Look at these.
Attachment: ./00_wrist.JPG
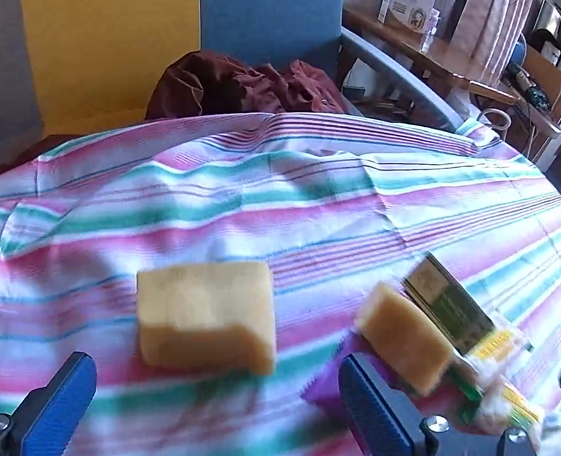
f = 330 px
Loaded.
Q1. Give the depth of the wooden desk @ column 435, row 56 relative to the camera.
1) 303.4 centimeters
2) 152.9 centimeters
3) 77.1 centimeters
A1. 3

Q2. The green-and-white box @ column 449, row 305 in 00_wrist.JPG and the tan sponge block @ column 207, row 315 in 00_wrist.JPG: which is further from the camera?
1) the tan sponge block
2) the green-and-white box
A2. 2

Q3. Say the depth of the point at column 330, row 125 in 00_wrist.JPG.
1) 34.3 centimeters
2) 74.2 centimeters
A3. 1

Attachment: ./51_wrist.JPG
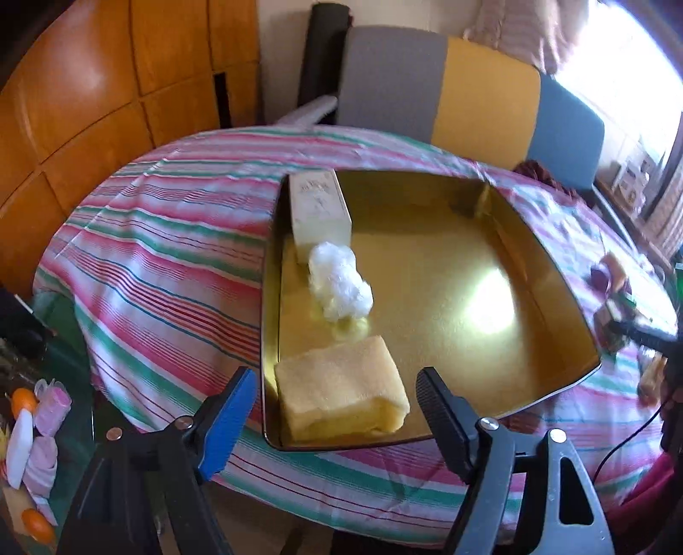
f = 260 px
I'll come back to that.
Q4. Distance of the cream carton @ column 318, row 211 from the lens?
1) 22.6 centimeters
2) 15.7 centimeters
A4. 1

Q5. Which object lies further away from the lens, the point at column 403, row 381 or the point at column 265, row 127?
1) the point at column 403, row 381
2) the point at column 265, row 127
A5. 2

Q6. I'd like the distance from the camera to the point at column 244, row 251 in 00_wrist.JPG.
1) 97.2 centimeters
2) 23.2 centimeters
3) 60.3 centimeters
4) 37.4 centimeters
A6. 2

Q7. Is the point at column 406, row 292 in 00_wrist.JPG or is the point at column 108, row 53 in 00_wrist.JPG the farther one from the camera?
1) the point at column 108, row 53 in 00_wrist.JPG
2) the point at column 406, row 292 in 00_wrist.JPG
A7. 1

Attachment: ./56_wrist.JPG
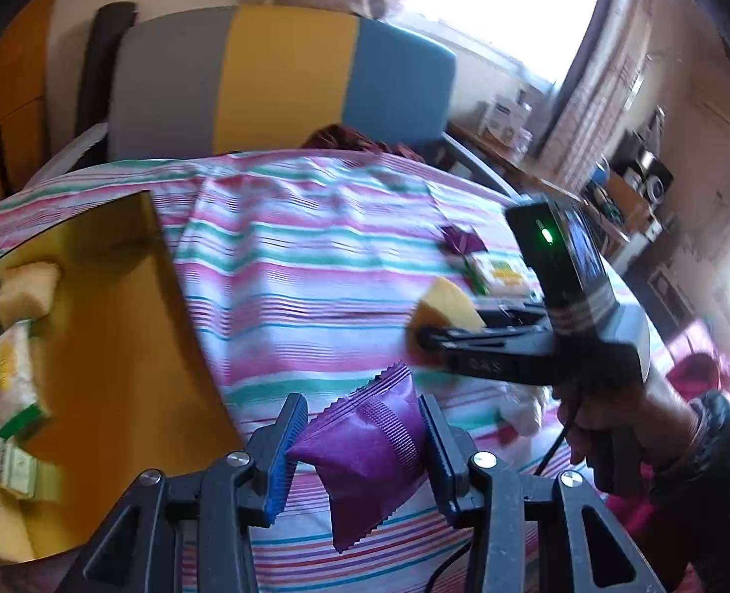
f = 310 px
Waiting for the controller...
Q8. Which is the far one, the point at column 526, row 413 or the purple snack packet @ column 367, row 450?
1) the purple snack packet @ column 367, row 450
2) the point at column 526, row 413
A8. 2

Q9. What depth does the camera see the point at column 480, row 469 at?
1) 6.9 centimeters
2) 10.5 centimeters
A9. 1

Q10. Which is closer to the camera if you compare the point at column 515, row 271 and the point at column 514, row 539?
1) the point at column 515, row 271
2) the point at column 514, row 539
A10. 2

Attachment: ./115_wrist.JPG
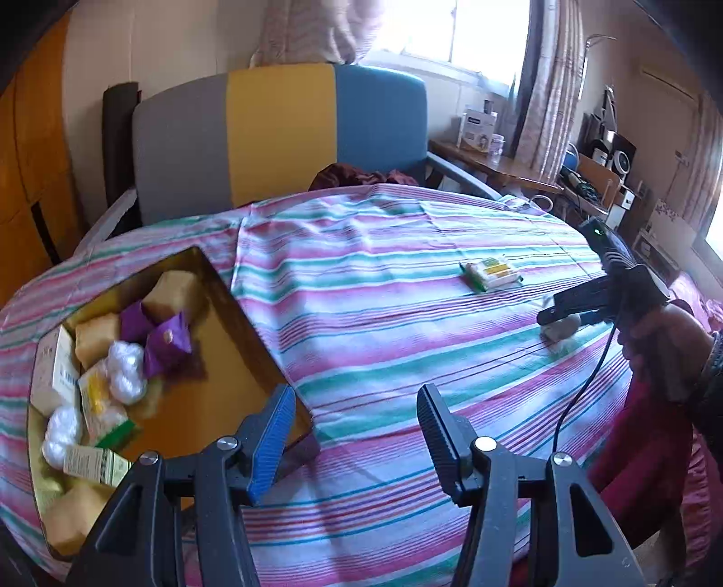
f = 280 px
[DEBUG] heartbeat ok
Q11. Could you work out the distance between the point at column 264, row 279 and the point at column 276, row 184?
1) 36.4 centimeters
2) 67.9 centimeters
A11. 2

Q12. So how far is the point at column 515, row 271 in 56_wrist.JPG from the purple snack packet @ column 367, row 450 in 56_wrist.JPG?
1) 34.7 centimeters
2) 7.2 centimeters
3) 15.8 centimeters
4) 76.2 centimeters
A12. 1

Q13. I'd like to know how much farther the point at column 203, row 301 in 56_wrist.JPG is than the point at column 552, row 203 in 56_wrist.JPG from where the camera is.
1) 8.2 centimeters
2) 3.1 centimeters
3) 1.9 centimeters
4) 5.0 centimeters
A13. 1

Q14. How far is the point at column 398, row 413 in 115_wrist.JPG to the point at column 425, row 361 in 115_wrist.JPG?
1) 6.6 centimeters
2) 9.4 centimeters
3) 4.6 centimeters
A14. 1

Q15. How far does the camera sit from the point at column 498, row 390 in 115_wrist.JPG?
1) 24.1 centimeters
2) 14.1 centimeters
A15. 1

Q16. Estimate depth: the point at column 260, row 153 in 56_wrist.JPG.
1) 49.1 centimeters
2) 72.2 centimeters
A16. 1

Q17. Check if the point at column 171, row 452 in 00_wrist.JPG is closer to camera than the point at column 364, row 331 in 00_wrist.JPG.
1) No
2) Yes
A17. 2

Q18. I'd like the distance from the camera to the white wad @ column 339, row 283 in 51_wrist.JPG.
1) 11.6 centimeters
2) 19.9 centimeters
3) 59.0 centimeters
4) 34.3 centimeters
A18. 2

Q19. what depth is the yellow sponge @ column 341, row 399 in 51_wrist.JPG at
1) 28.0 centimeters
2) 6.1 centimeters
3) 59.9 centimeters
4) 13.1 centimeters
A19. 4

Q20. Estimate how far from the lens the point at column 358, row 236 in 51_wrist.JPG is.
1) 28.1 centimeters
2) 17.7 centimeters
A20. 1

